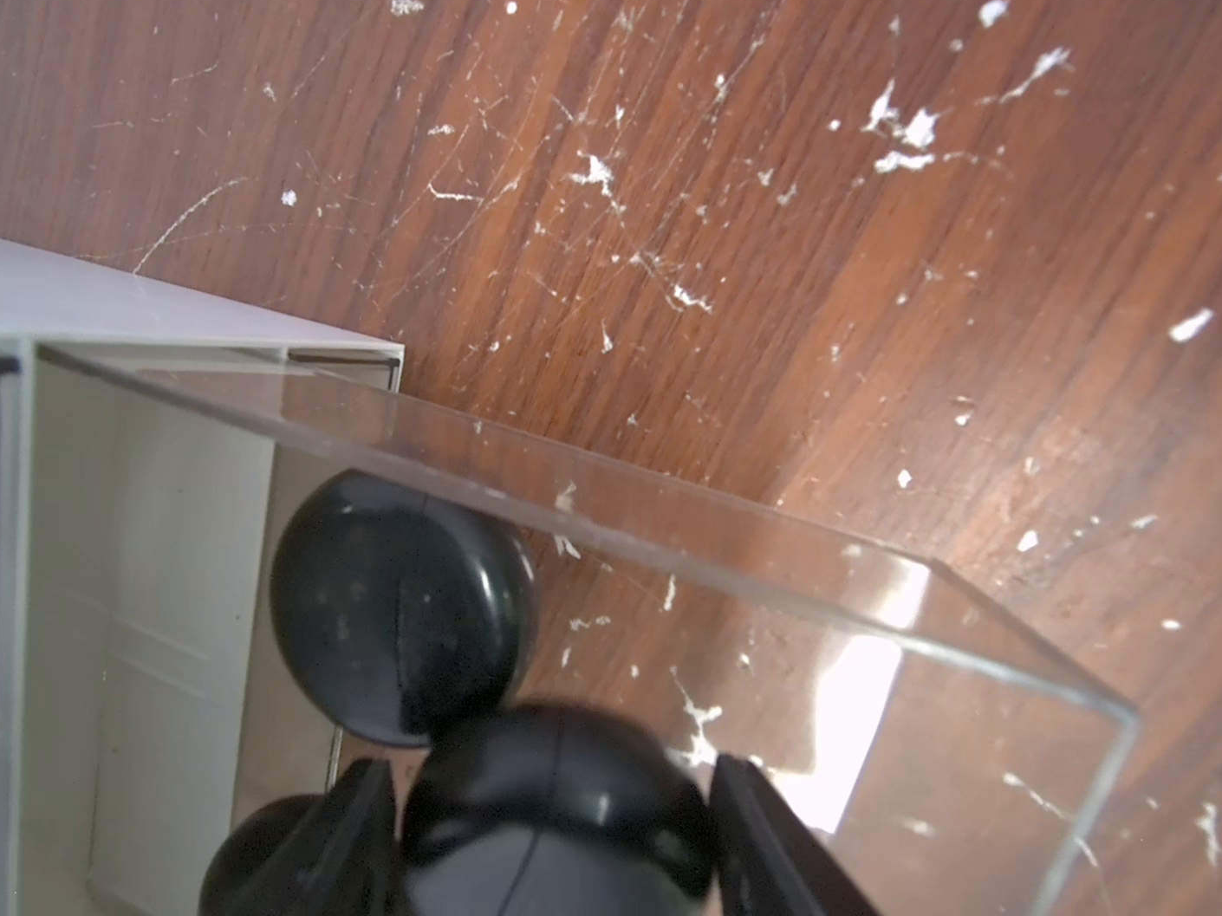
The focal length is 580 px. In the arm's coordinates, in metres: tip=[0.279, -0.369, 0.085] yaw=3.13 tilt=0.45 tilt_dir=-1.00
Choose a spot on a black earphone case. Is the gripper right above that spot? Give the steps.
Black earphone case: pixel (558, 813)
Where the gripper would land: (544, 764)
Offset right in the image ≈ 0.005 m
Offset up in the image ≈ 0.001 m
Image right, in the arm's axes = (cos(yaw), sin(yaw)) = (cos(3.13), sin(3.13)) = (-1.000, 0.012)
Image up, in the arm's axes = (-sin(yaw), cos(yaw)) = (-0.012, -1.000)
Move = offset right × image right + offset up × image up = 0.005 × (-1.000, 0.012) + 0.001 × (-0.012, -1.000) = (-0.005, -0.001) m
Target = tip + move = (0.279, -0.369) + (-0.005, -0.001) = (0.274, -0.370) m
Length of the move = √((-0.005)² + (-0.001)²) = 0.005 m
Lined up (within 0.02 m)? 0.005 < 0.02, so yes
